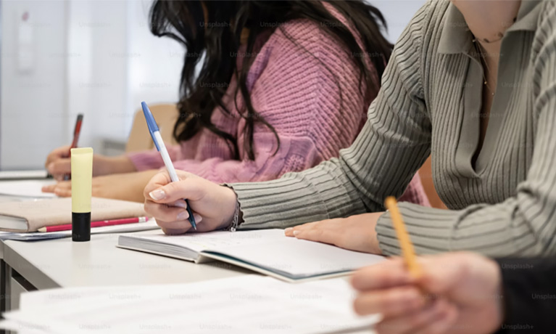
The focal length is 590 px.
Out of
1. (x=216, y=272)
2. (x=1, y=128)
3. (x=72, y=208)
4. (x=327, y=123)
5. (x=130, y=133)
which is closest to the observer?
(x=216, y=272)

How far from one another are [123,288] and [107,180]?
0.90 metres

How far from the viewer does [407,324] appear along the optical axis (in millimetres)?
424

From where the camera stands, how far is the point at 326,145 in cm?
129

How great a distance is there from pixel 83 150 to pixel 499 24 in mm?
629

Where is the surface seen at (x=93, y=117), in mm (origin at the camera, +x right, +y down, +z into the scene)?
(-1107, -297, 3543)

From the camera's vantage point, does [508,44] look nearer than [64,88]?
Yes

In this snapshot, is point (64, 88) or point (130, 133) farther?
point (64, 88)

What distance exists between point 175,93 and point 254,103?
2.05 meters

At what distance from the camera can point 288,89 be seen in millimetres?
1313

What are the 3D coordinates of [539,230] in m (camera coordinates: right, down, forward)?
(0.25, 0.06, 0.56)

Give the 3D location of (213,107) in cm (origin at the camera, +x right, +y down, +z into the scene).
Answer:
(-17, -15, 152)

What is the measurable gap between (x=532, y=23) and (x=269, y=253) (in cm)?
43

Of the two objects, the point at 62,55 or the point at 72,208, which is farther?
the point at 62,55

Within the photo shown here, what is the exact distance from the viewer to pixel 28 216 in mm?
954

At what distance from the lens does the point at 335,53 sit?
1.33 m

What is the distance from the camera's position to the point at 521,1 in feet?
2.41

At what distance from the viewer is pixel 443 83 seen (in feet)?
2.91

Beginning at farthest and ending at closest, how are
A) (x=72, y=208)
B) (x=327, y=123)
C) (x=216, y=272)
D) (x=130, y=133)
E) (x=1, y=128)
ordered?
(x=1, y=128) → (x=130, y=133) → (x=327, y=123) → (x=72, y=208) → (x=216, y=272)

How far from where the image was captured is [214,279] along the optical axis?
0.69 meters

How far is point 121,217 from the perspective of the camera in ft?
3.52

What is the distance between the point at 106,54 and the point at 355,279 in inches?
131

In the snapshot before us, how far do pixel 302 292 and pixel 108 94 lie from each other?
3.14m
